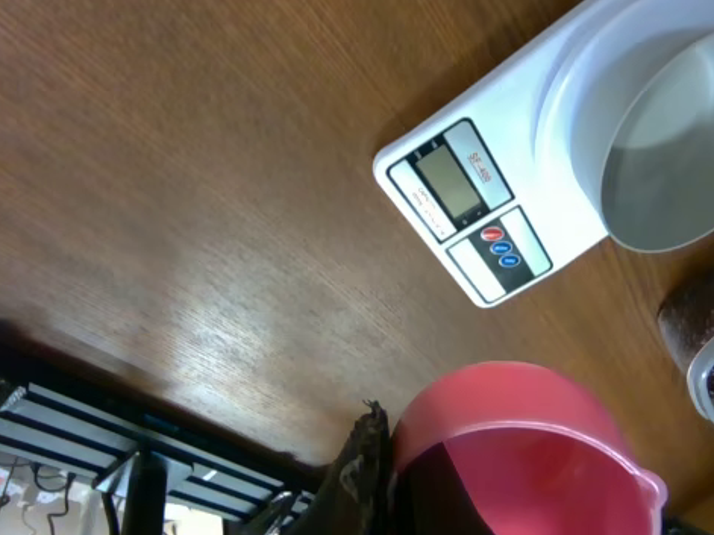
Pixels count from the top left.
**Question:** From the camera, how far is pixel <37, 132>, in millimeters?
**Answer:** roughly 246 mm

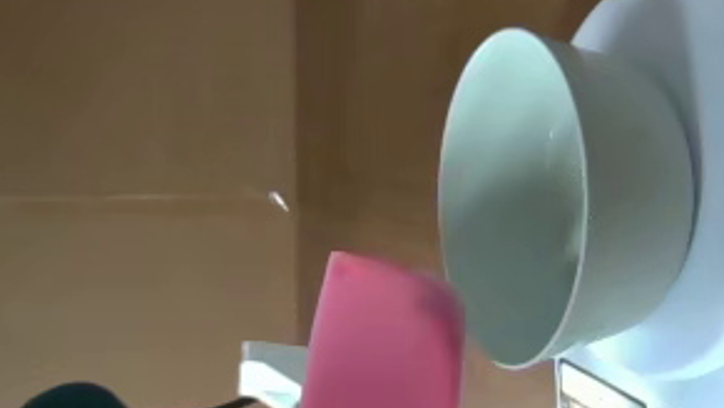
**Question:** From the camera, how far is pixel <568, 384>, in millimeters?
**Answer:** roughly 379 mm

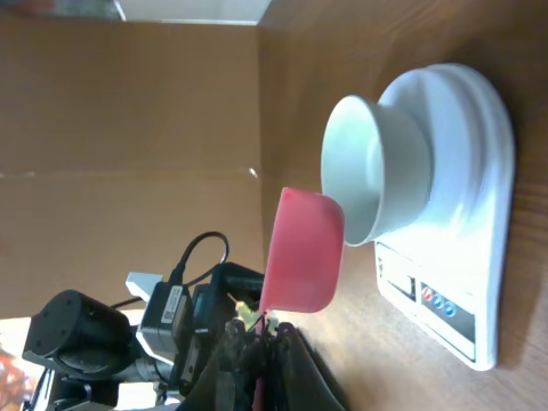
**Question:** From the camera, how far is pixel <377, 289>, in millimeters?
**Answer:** roughly 443 mm

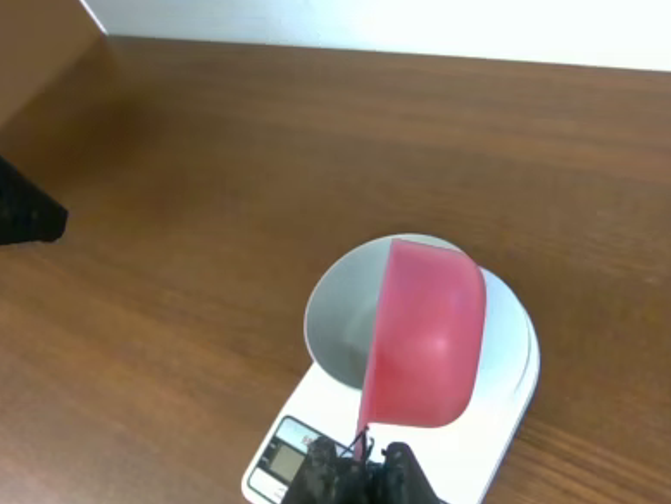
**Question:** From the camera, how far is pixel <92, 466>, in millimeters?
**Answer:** roughly 461 mm

